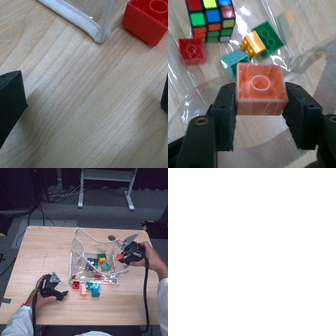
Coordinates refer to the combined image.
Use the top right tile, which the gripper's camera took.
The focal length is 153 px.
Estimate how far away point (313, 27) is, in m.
0.287
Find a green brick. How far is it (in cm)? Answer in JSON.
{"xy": [269, 33], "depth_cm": 23.5}
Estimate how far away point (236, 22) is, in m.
0.251
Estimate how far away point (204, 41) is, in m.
0.224
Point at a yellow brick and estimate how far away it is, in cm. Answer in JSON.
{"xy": [253, 43], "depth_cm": 21.8}
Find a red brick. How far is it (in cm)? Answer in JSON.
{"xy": [190, 49], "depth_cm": 20.9}
